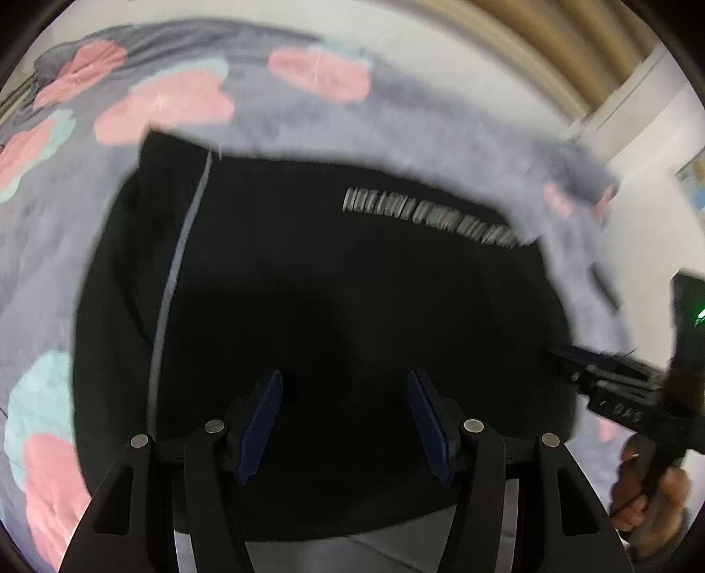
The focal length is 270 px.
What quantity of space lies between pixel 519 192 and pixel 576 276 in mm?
260

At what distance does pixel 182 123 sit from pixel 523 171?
0.749m

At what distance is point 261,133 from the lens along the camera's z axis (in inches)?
12.13

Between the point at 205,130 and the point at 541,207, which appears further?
the point at 541,207

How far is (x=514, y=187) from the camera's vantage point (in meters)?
0.504

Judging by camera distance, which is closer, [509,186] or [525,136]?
[509,186]

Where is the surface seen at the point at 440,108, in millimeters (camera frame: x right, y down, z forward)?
(208, -425, 477)

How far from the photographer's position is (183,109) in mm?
275

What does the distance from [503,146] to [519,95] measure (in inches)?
9.70

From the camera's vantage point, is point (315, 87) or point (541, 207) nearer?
point (315, 87)

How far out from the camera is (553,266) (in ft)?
1.529

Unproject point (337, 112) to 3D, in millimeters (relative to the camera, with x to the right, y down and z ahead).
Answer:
(-17, -308, 377)

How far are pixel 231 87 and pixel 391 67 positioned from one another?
15.16 inches

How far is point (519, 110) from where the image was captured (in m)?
0.573

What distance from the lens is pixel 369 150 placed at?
0.365 metres

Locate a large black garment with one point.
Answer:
(331, 287)

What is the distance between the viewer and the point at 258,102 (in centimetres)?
32.7

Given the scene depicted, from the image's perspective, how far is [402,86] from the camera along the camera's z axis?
1.465 feet
